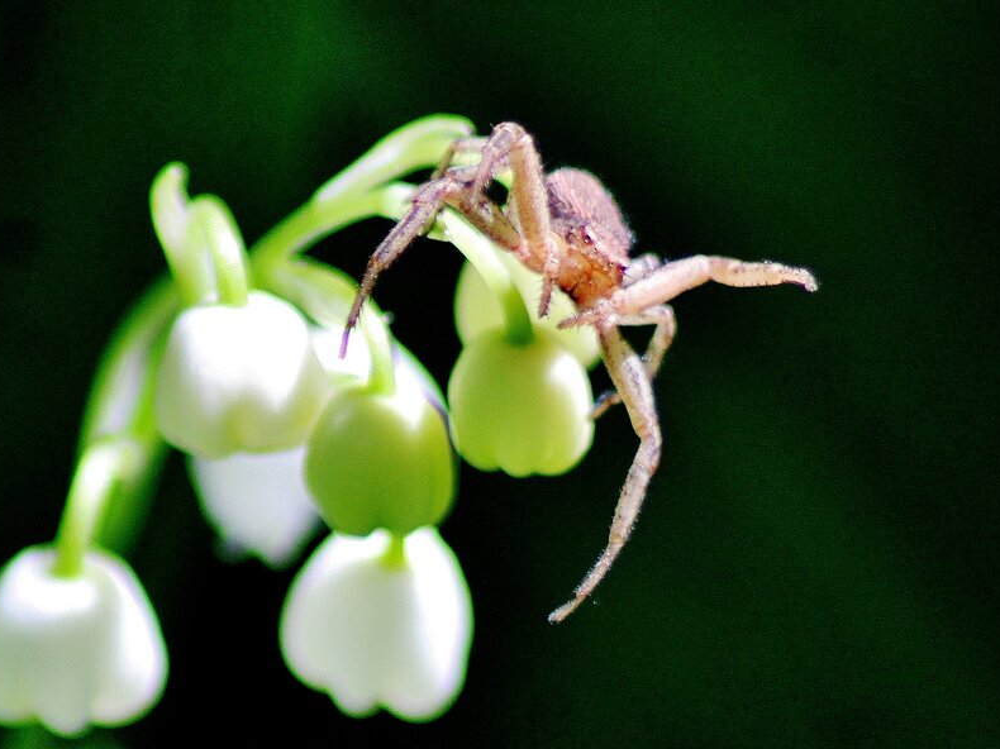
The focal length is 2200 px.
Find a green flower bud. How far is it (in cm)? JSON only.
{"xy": [381, 461], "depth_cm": 7.3}
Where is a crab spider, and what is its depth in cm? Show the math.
Position in the image: (586, 273)
Endpoints: (472, 137), (658, 447)
Size in the image = √((658 - 472)² + (447 - 137)²) = 362 px
Actual size ≈ 1.4 cm
Distance = focal length × actual size / size in the image = 2200 × 1.4 / 362 = 8.5 cm
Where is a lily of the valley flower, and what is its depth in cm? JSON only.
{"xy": [65, 644], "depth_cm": 7.7}
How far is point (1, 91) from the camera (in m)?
0.09
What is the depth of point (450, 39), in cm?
10.8
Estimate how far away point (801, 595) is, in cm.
11.4
